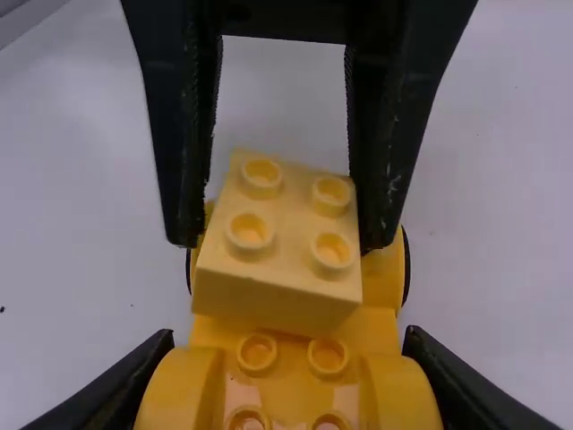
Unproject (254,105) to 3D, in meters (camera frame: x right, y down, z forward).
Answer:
(-0.018, -0.063, 0.195)

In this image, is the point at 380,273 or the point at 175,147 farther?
the point at 380,273

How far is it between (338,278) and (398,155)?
0.029 metres

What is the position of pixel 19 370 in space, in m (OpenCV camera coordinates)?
(-0.077, 0.044, 0.100)

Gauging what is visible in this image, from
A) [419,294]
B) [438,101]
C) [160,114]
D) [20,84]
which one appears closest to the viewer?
[160,114]

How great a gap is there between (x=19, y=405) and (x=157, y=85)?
0.094 metres

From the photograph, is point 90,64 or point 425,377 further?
point 90,64

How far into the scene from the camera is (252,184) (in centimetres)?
7.8

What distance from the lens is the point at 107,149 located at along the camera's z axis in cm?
17.2

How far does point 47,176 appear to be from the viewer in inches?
6.24

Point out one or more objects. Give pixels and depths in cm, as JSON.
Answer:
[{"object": "pale-yellow block", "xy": [286, 225], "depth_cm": 7.6}]

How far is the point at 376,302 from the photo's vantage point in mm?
91

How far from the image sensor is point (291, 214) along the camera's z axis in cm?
7.8

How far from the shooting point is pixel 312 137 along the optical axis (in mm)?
174

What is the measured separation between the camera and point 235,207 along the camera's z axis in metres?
0.076

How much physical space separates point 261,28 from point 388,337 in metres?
0.104

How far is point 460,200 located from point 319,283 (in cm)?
9.9

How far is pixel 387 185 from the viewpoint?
76 mm
